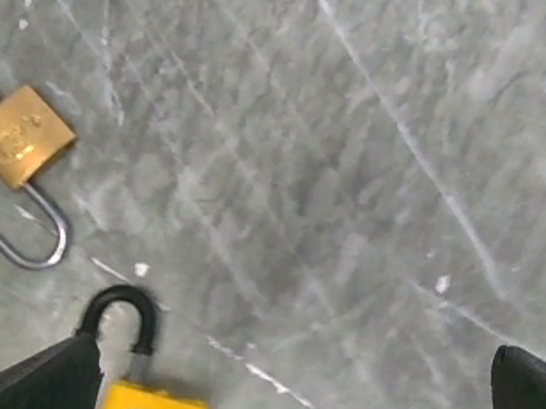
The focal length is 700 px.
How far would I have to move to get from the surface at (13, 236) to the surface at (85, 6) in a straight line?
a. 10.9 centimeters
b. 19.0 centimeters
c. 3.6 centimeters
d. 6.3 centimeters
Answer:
a
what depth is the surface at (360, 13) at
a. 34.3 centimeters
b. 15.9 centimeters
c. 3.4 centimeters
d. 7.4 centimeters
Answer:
a
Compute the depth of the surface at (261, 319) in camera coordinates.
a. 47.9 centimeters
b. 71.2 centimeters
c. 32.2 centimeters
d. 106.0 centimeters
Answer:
c
